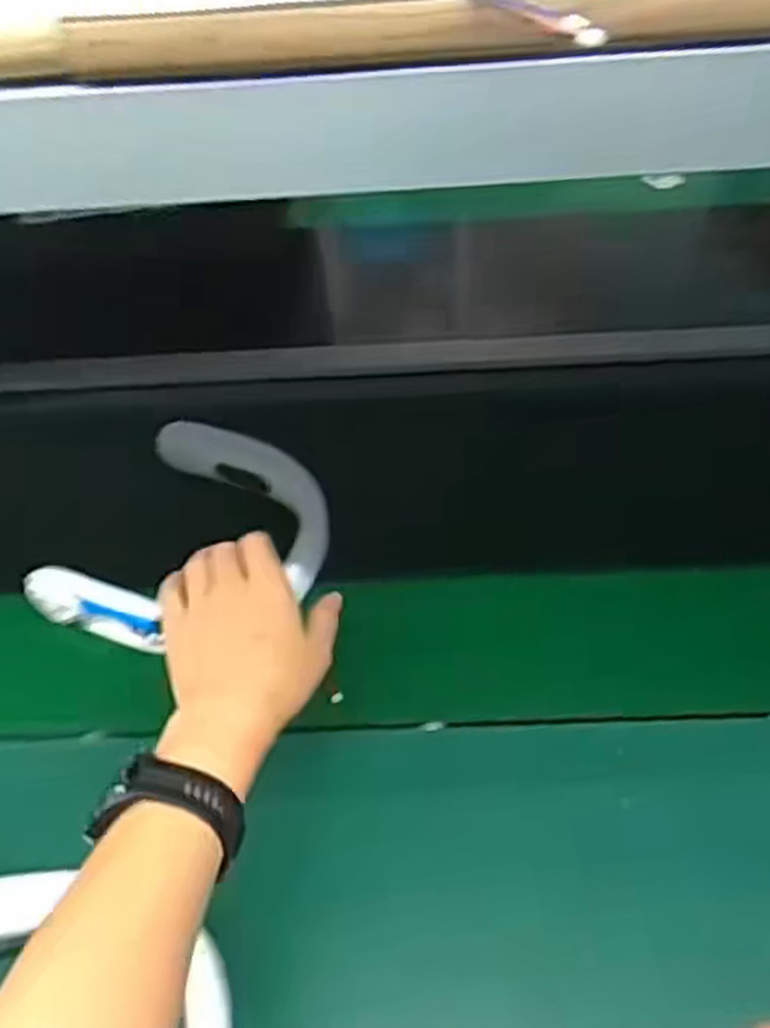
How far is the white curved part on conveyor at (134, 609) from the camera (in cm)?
71.9
